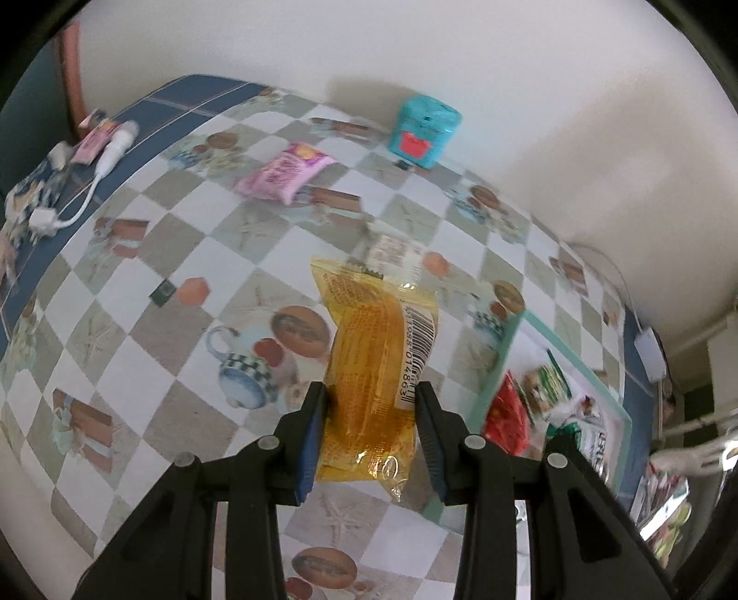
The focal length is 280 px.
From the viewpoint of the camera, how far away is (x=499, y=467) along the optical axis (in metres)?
0.063

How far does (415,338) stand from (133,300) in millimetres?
250

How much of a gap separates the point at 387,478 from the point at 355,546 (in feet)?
0.450

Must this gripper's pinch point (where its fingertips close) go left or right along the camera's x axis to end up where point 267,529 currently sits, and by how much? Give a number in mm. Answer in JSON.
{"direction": "left", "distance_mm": 21}

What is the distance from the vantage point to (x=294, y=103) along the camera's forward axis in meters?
0.364

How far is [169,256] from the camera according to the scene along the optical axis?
0.725 ft

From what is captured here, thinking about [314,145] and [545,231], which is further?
[545,231]

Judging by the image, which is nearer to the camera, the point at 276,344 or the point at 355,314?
the point at 355,314

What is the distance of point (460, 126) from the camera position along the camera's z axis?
0.350 m

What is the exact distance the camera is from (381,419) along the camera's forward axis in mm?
101

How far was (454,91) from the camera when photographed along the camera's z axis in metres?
0.304

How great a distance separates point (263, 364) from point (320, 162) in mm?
224

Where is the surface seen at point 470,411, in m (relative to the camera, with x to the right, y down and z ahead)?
(0.096, 0.088, 0.243)

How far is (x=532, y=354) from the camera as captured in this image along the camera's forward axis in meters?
0.284

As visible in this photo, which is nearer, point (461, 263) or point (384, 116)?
point (461, 263)

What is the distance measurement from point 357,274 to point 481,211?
32.8 centimetres

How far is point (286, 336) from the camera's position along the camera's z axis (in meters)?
0.227

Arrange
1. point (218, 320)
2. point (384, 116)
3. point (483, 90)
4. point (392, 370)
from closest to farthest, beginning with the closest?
point (392, 370) < point (218, 320) < point (483, 90) < point (384, 116)

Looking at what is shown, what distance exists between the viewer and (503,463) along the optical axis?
0.209ft

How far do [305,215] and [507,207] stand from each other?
31.4 cm

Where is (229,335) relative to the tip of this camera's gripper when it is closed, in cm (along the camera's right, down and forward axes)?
(-11.4, -2.0, 8.2)

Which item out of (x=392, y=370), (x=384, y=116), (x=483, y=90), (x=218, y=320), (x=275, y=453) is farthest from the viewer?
(x=384, y=116)

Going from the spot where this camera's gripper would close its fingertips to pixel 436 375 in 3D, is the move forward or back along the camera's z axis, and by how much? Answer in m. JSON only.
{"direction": "forward", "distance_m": 0.118}

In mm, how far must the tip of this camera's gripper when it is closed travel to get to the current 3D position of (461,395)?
151

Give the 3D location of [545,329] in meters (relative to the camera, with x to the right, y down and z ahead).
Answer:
(0.202, 0.014, 0.276)

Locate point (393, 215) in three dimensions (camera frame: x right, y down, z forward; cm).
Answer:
(3.0, -11.7, 31.2)

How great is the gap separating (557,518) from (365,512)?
184 mm
